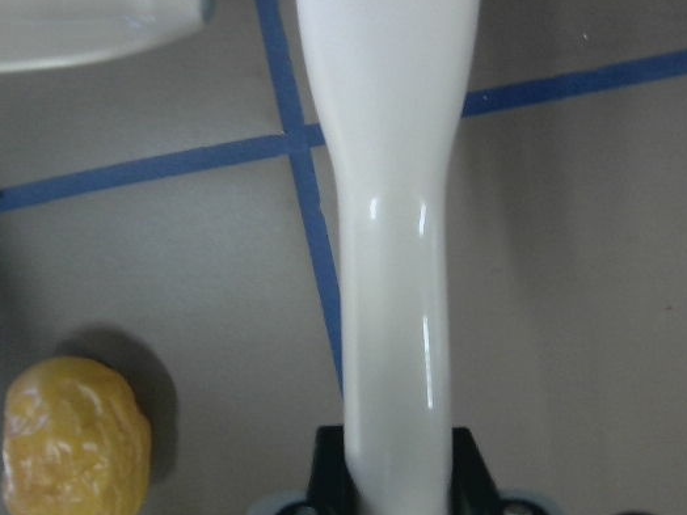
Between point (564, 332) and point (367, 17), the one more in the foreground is point (367, 17).
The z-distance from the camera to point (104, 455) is 26.9 centimetres.
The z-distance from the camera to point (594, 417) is 29.8 centimetres.
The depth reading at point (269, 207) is 27.2 centimetres.
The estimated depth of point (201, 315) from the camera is 29.2 centimetres.
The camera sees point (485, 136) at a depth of 25.6 centimetres.
